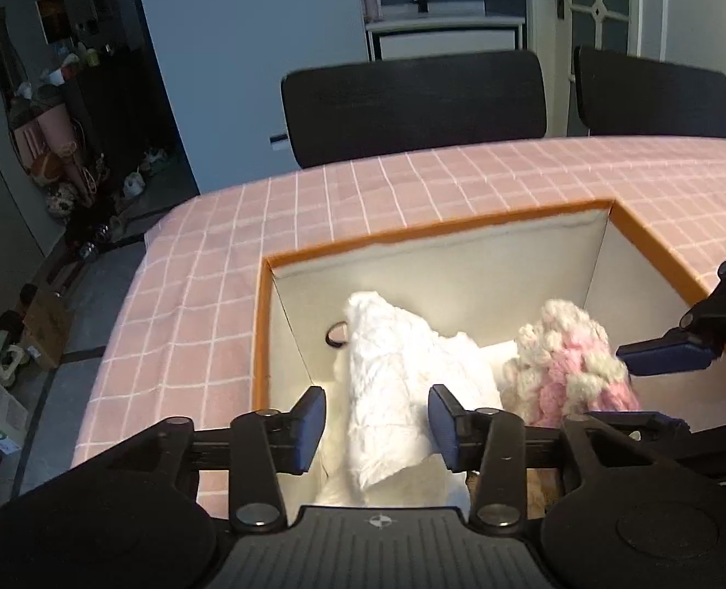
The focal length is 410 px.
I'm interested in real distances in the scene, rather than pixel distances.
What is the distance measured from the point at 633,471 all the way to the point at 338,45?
6.056ft

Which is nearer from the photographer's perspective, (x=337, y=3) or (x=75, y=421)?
(x=75, y=421)

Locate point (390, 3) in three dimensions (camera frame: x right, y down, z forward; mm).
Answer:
(130, -1595, 1837)

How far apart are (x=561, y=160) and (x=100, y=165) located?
2710mm

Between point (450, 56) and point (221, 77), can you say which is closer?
point (450, 56)

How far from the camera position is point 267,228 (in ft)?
1.551

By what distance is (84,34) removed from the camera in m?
2.109

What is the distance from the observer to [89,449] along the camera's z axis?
0.271 metres

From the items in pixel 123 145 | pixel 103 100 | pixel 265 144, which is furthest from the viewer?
pixel 123 145

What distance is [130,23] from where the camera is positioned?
8.125ft

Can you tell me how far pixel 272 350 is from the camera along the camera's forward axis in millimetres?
204

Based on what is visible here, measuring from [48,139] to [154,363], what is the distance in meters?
2.557

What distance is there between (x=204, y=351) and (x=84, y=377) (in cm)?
141.9

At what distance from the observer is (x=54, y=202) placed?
6.372 ft

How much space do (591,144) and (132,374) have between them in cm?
68.1

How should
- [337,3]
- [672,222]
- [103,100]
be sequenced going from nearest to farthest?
[672,222]
[337,3]
[103,100]

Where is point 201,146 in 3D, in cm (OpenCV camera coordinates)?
(-77.2, -70.1, 176.6)

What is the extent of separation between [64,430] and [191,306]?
1.311 metres

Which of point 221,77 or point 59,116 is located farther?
point 59,116

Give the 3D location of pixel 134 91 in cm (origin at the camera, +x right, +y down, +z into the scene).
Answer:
(-178.9, -156.4, 254.4)

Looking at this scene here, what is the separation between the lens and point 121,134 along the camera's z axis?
2.422 m

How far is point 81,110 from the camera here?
6.495 feet

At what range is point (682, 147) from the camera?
1.732ft
